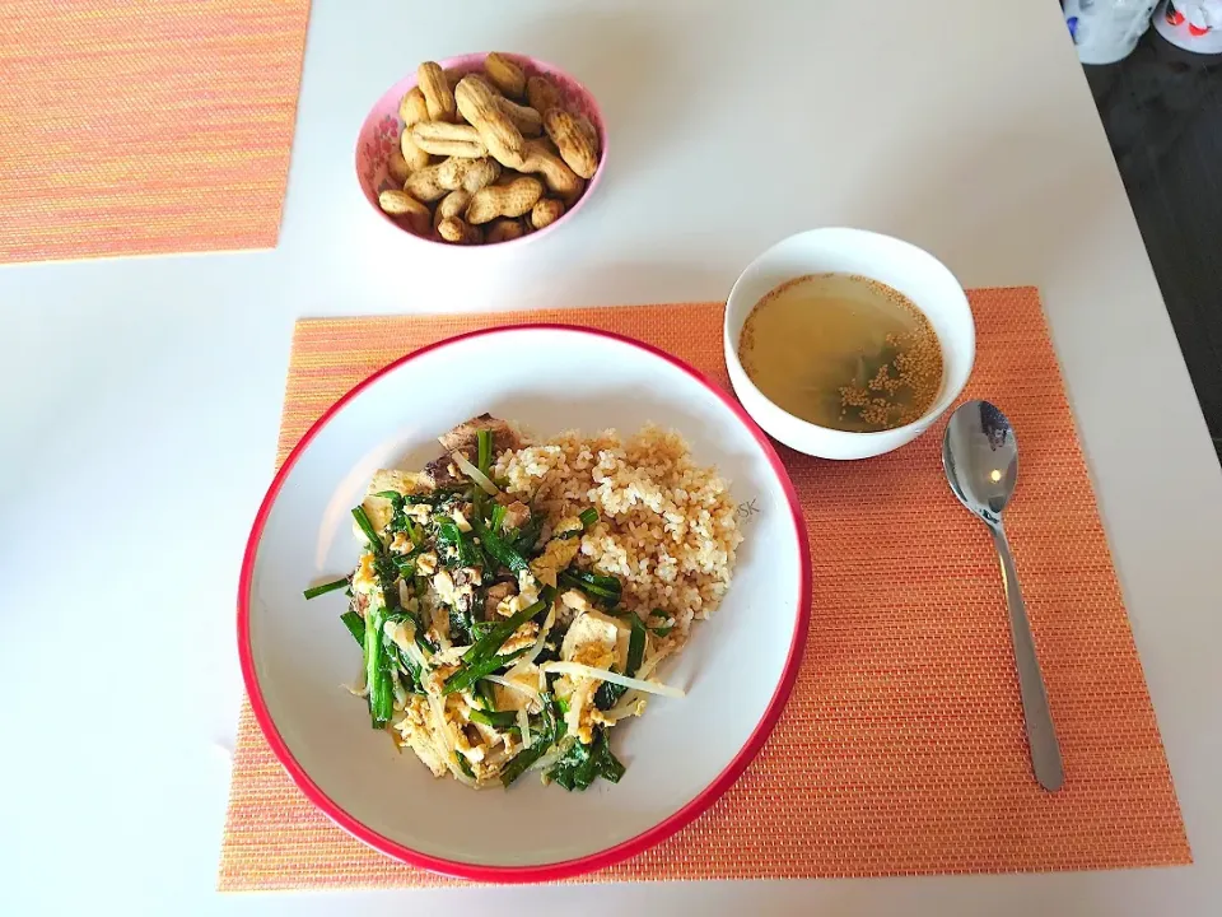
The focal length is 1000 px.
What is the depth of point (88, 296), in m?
0.582
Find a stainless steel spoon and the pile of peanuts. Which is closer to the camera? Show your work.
Stainless steel spoon: pixel (988, 497), depth ≈ 48.0 cm
Pile of peanuts: pixel (488, 153), depth ≈ 53.5 cm
Compare the depths: 48.0 < 53.5
Answer: stainless steel spoon
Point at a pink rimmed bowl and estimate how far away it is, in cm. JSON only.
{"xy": [392, 127], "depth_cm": 57.0}
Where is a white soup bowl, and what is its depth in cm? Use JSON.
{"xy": [875, 266], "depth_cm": 48.1}
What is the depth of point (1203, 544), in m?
0.470
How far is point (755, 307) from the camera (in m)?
0.484
